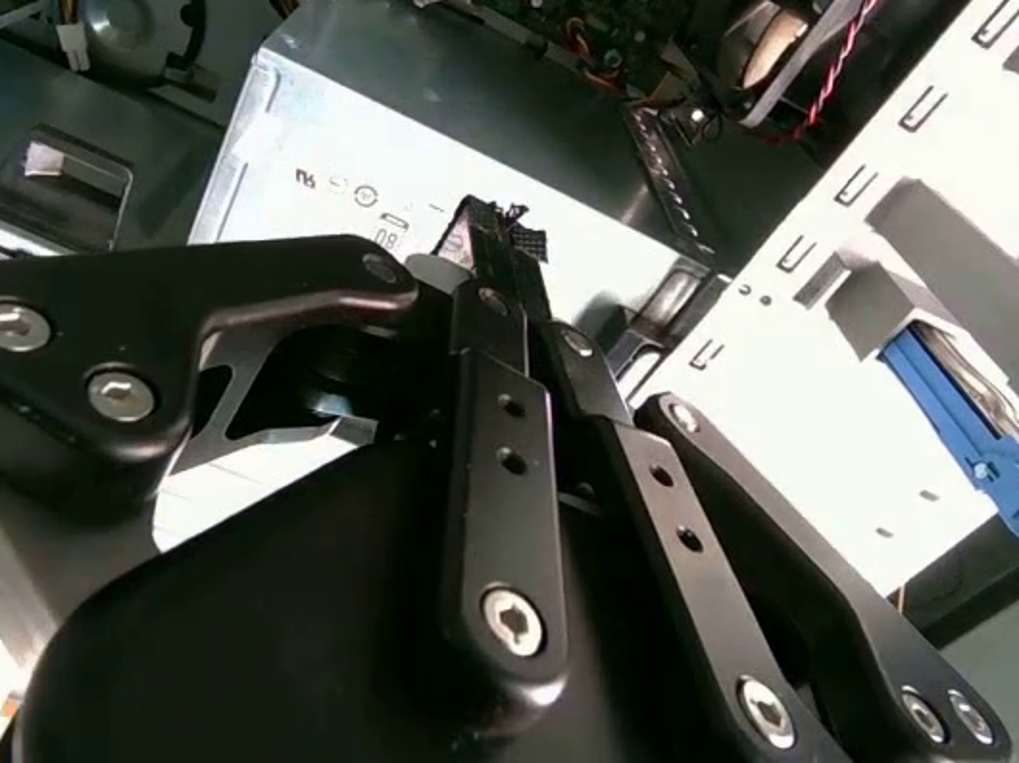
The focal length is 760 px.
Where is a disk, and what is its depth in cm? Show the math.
Location: (987, 456)
Endpoints: (956, 463), (1012, 418)
Size in pixels = √((1012 − 956)² + (463 − 418)²) = 72 px
True size ≈ 2.9 cm
Depth = focal length × true size / size in pixels = 760 × 2.9 / 72 = 30.6 cm
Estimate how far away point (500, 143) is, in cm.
21.5
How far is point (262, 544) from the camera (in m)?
0.07
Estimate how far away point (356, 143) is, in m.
0.20
